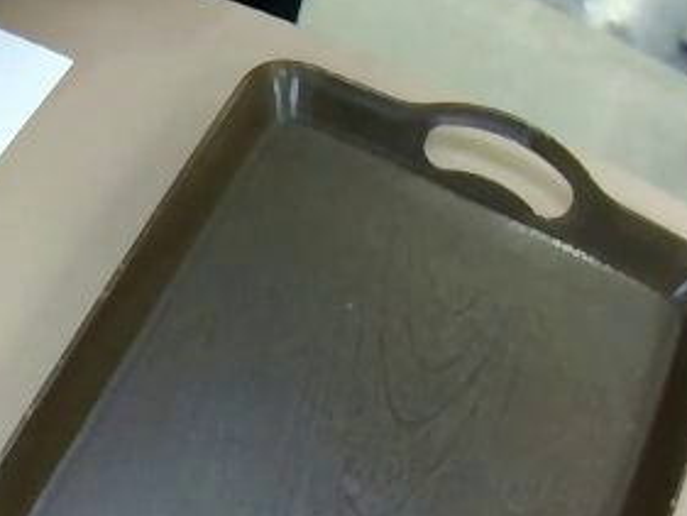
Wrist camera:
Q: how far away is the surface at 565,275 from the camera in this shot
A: It's 466 millimetres away.
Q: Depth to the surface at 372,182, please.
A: Estimated at 478 millimetres.
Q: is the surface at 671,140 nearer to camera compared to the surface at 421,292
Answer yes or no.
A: No
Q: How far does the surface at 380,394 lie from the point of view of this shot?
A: I'd say 423 millimetres.
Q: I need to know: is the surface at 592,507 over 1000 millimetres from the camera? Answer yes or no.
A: No
